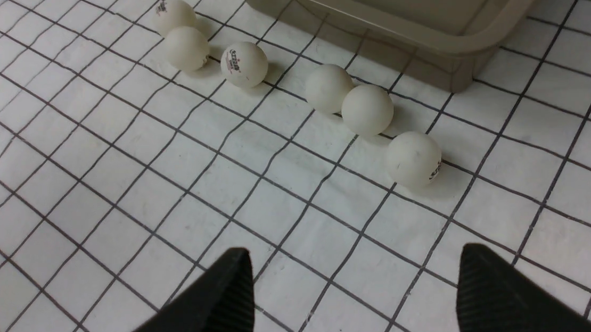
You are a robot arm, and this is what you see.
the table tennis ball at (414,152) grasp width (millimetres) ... 32
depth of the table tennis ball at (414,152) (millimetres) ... 272
